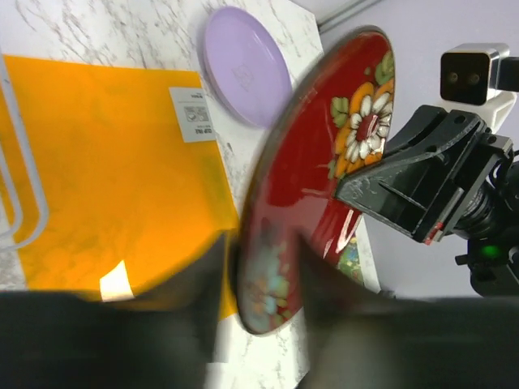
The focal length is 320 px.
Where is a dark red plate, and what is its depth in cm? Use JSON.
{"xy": [330, 131], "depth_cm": 16.3}
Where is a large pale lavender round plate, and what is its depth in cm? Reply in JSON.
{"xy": [246, 66], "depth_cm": 53.0}
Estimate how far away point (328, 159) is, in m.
0.17
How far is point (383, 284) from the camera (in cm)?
85.7
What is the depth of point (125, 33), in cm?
37.1
